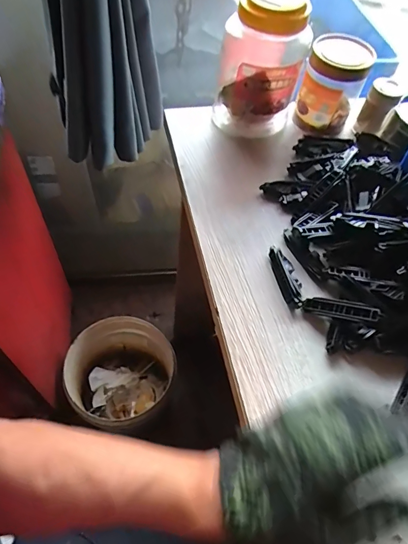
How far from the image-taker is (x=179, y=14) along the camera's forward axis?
0.917 m

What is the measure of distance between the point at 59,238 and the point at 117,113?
0.783 meters

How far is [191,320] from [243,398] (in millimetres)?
771

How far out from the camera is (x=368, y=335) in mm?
395

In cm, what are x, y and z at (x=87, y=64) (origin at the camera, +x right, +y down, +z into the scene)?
(-17.0, -30.0, 56.8)

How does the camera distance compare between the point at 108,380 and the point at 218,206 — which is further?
the point at 108,380

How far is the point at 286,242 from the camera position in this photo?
47.9cm

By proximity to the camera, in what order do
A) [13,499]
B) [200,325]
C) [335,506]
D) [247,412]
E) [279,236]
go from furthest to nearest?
[200,325], [279,236], [247,412], [13,499], [335,506]

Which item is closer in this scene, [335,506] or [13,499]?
[335,506]

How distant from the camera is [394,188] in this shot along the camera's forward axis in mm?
446

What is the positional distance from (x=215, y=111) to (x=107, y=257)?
915 mm

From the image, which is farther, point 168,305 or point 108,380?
point 168,305

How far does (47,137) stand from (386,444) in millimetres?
1041

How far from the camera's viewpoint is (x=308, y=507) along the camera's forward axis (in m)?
0.240

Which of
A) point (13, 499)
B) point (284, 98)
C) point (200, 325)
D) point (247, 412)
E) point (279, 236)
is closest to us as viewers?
point (13, 499)

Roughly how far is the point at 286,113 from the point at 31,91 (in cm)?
59.2

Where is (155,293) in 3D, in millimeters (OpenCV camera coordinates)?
(-159, 72, 1241)

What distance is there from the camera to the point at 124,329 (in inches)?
39.34

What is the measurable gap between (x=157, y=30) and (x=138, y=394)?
3.098 feet

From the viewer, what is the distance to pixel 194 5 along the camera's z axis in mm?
912

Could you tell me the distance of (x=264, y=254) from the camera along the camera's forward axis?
465 mm

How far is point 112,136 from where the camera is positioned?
657mm

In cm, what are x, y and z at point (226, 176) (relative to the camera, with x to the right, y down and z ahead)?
(3.1, -13.4, 54.7)
